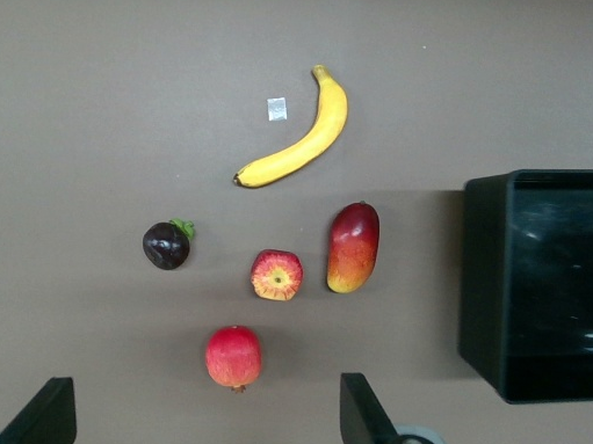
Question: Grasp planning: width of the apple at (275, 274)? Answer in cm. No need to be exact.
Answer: 7 cm.

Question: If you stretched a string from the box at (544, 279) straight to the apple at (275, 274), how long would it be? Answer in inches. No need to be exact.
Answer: 15 in.

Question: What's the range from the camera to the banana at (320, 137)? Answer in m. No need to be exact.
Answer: 0.57 m.

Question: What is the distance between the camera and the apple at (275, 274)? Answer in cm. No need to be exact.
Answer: 56 cm.

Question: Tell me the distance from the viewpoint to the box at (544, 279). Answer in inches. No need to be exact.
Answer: 24 in.

